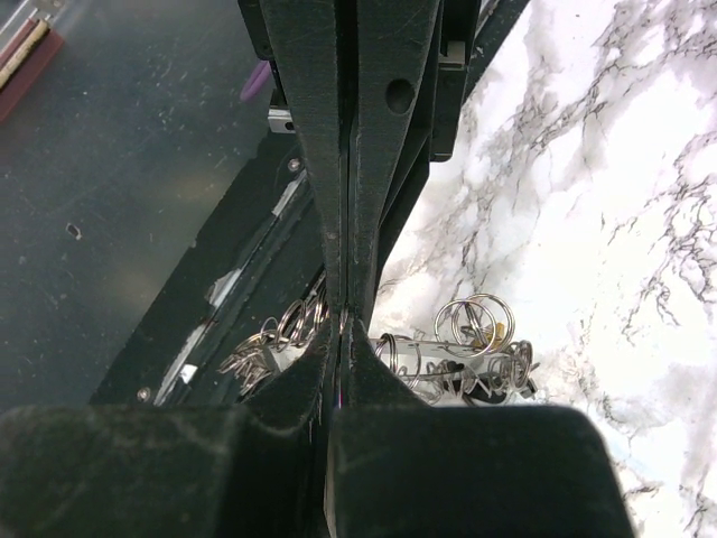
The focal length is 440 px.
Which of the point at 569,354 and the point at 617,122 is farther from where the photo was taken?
the point at 617,122

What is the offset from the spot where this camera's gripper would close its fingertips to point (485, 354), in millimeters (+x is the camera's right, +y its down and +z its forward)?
(93, 39, 160)

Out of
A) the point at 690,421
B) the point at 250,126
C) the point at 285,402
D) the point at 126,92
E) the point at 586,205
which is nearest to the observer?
the point at 285,402

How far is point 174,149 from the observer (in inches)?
17.57

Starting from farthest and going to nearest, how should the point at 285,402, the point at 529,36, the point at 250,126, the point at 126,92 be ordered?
the point at 126,92
the point at 250,126
the point at 529,36
the point at 285,402

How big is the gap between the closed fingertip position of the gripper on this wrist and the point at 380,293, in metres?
0.20

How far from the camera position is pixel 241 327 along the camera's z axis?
1.227 feet

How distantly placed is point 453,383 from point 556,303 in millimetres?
96

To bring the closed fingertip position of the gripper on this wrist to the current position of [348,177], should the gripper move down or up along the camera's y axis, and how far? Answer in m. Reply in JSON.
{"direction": "up", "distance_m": 0.049}

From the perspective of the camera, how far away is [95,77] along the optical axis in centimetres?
50.8

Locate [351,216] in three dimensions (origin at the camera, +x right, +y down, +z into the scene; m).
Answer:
(-0.003, -0.017, 0.141)

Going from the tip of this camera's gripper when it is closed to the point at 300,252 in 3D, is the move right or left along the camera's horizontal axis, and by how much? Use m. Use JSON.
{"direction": "left", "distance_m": 0.046}

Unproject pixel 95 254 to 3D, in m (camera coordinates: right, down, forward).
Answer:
(-0.263, -0.016, 0.432)

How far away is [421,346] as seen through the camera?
0.32 m

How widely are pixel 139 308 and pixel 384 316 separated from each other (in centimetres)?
22.9

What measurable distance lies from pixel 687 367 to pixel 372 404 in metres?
0.30

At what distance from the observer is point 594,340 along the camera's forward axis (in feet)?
1.00

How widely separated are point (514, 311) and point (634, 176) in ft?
0.46

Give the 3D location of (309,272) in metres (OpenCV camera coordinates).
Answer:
(-0.044, 0.001, 0.375)

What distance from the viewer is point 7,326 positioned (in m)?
0.43

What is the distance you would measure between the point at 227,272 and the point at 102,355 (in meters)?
0.14

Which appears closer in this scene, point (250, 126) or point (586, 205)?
point (586, 205)

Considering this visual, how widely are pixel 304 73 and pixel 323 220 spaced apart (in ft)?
0.14

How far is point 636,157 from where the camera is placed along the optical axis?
0.34 metres

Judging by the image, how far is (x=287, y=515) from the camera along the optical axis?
0.06 metres

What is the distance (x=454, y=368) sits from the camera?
12.30 inches
